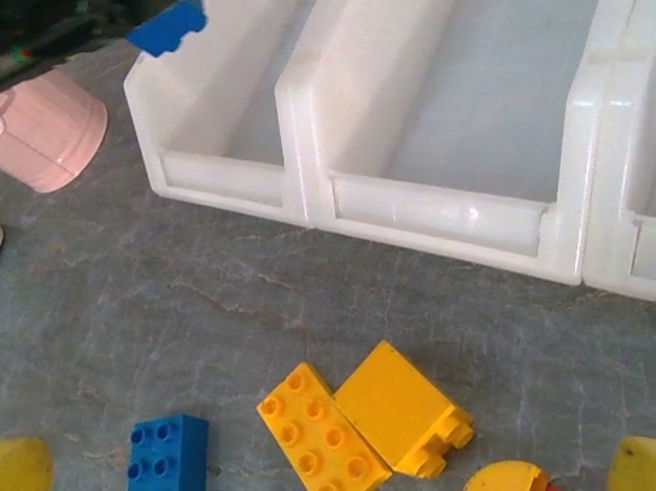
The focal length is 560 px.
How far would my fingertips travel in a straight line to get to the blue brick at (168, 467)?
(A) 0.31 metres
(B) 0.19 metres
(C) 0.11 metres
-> (B) 0.19 metres
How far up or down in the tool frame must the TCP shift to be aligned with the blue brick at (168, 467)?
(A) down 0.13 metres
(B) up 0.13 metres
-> (A) down 0.13 metres
